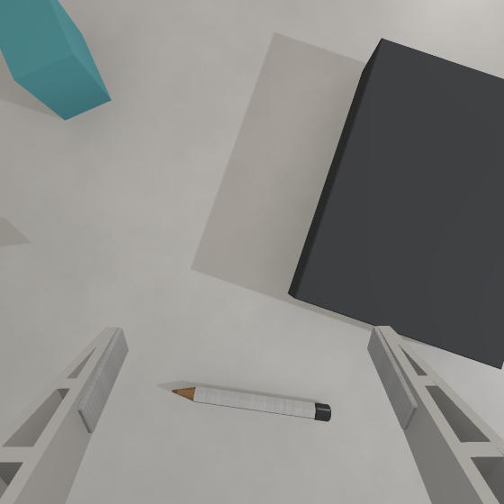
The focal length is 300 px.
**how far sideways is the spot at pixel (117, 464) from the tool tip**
8.9 centimeters to the left

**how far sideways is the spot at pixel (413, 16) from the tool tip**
12.2 centimeters to the right

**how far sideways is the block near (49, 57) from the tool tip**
11.1 centimeters to the left

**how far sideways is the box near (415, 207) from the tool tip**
10.0 centimeters to the right

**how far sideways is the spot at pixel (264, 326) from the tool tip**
1.1 centimeters to the right

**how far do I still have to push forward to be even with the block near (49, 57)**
11.9 centimeters

